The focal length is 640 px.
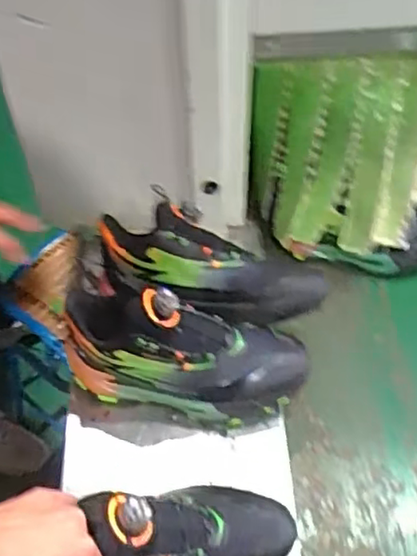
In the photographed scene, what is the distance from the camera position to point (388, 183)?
78.8 cm

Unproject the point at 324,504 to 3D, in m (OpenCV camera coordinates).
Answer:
(0.123, 0.238, 0.653)

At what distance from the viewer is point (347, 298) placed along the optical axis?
0.821 meters

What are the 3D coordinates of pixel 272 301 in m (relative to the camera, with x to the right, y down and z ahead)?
(0.068, 0.026, 0.686)

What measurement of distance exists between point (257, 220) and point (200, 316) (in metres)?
0.257

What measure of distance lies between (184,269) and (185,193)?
13.4 centimetres

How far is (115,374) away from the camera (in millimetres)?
665

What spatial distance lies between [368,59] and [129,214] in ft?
1.094

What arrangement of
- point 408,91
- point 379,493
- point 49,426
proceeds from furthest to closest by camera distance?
point 49,426 > point 408,91 > point 379,493

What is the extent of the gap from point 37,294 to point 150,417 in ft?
1.708

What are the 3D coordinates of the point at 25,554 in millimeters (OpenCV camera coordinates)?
(-129, 195, 427)

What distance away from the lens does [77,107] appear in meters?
0.738

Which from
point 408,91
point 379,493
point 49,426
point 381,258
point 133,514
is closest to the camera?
point 133,514

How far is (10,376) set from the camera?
1.432 m

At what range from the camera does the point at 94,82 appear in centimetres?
71.4

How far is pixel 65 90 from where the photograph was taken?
2.372ft

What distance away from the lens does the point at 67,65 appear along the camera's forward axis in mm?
700

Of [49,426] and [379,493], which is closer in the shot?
[379,493]

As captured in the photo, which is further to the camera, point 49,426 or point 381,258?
point 49,426

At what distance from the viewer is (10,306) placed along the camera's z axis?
1117 mm

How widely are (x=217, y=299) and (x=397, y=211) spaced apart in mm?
267

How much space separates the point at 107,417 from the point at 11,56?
40.0 cm
